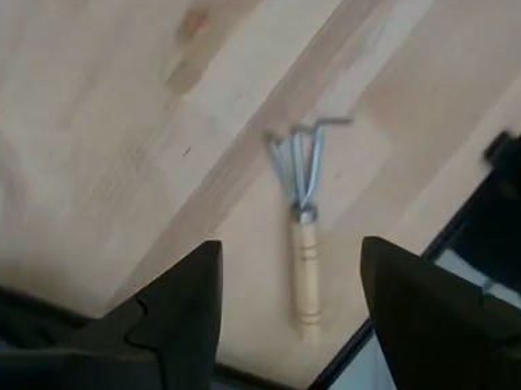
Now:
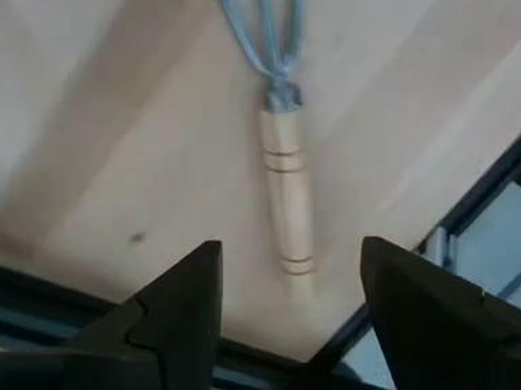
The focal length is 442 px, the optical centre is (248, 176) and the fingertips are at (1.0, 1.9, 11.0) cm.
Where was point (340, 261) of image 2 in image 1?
[334, 313]
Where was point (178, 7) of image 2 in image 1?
[247, 164]
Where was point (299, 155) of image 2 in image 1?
[315, 249]
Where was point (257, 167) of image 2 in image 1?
[287, 258]
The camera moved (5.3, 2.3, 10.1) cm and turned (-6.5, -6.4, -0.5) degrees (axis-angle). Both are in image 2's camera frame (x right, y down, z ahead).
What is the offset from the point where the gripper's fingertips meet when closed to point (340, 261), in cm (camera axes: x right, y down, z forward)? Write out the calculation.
In image 1: (334, 313)
Lens distortion: small
Without the rotation = (334, 313) rotated by (6.5, 6.4, 0.5) degrees = (382, 264)
Shift in x = 382 − 340 = 42 px
Pixels from centre = 382 − 248 = 134 px
Depth = (focal length × move right − pixels from centre × move ahead) ÷ shift = (442 × 5.3 − 134 × 10.1) ÷ 42 = (2342.6 − 1353.4) ÷ 42 = 989.2 ÷ 42 = 23.6 cm
Right of the camera = (x − centre x) × depth ÷ focal length = (340 − 248) × 23.6 ÷ 442 = 4.9 cm
Down from the camera = (y − centre y) × depth ÷ focal length = (261 − 176) × 23.6 ÷ 442 = 4.5 cm
From the fingertips = (right, down, depth) − fingertips = (4.9, 4.5, 23.6) − (1.0, 1.9, 11.0) = (3.9, 2.6, 12.6) cm
Would closing now pinch that exact spot? no
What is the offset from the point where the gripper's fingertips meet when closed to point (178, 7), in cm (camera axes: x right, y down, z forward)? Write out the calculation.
In image 1: (247, 164)
Lens distortion: small
Without the rotation = (247, 164) rotated by (6.5, 6.4, 0.5) degrees = (297, 113)
Shift in x = 297 − 178 = 119 px
Pixels from centre = 297 − 248 = 49 px
Depth = (focal length × move right − pixels from centre × move ahead) ÷ shift = (442 × 5.3 − 49 × 10.1) ÷ 119 = (2342.6 − 494.9) ÷ 119 = 1847.7 ÷ 119 = 15.5 cm
Right of the camera = (x − centre x) × depth ÷ focal length = (178 − 248) × 15.5 ÷ 442 = -2.5 cm
Down from the camera = (y − centre y) × depth ÷ focal length = (7 − 176) × 15.5 ÷ 442 = -5.9 cm
From the fingertips = (right, down, depth) − fingertips = (-2.5, -5.9, 15.5) − (1.0, 1.9, 11.0) = (-3.5, -7.8, 4.5) cm
Would closing now pinch that exact spot? no
